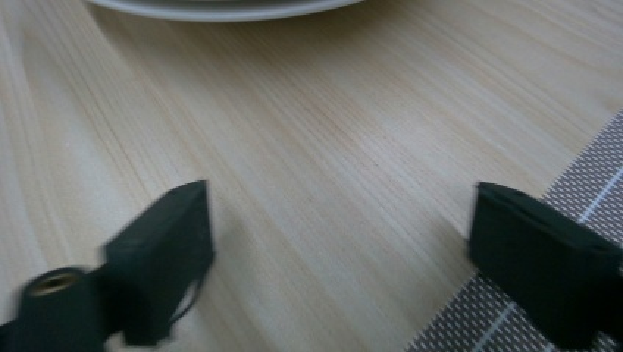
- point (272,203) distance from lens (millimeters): 111
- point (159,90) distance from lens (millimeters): 135
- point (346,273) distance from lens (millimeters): 99
